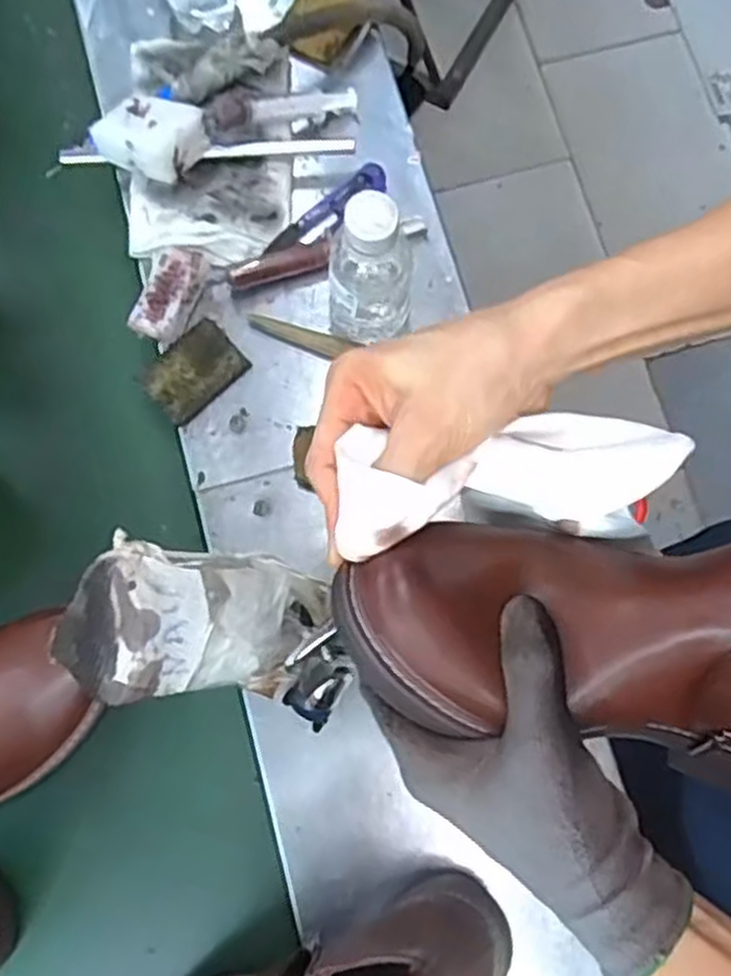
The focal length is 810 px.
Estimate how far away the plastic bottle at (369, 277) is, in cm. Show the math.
Edges: (367, 189), (367, 346)
Physical span: about 10.3 cm
Span in pixels = 346 - 189 = 157 px
Depth = focal length * physical span / span in pixels = 810 * 10.3 / 157 = 53.1 cm
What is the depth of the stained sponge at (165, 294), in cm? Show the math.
Edges: (198, 251), (158, 350)
Physical span: about 7.5 cm
Span in pixels = sqrt((198 - 158)^2 + (350 - 251)^2) = 107 px
Depth = focal length * physical span / span in pixels = 810 * 7.5 / 107 = 56.8 cm
